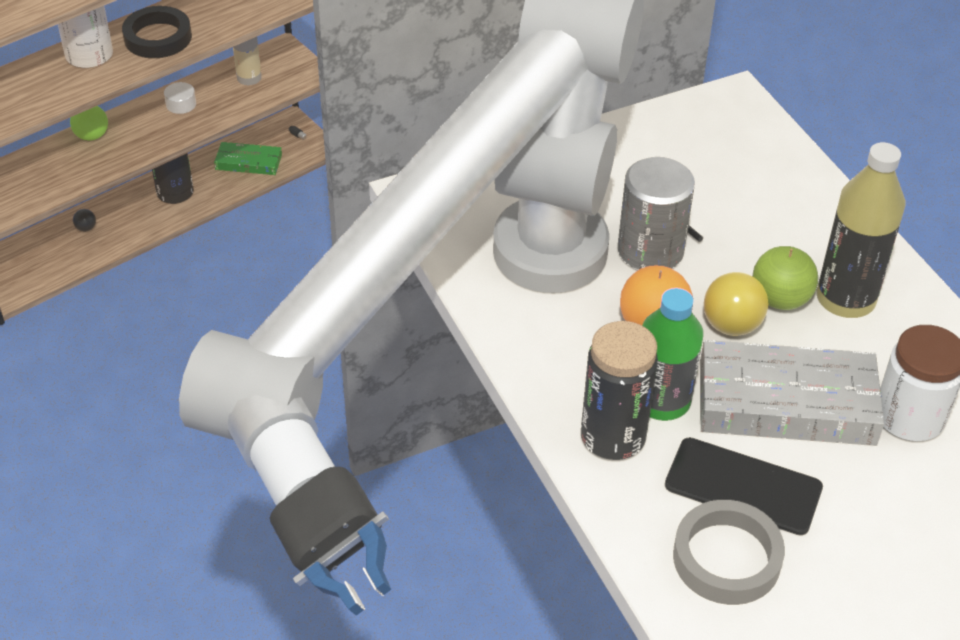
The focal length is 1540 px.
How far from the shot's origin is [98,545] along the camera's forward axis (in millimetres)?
2254

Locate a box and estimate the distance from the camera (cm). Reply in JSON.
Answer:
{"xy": [790, 393], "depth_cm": 152.7}

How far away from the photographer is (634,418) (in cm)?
146.4

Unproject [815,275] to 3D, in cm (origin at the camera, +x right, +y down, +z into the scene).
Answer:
(35.2, -4.7, 162.2)

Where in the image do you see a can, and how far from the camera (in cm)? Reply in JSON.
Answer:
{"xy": [655, 213], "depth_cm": 162.0}

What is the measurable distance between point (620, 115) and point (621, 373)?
0.545m

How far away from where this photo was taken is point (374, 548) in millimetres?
1306

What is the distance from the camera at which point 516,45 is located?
60.36 inches

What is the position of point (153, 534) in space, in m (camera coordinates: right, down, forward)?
(-0.479, 0.315, 2.268)

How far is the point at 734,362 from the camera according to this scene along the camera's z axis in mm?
1554

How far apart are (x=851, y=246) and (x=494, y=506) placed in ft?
2.921

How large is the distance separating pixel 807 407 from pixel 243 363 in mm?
549

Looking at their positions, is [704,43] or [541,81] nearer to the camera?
[541,81]

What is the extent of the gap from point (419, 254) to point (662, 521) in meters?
0.344

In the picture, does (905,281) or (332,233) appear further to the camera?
(332,233)

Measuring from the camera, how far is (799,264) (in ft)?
5.293

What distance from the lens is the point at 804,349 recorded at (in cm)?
156.7

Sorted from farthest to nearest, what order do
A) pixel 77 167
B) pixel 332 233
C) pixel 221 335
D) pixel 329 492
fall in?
pixel 77 167 → pixel 332 233 → pixel 221 335 → pixel 329 492

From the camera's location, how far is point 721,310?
158.7 cm
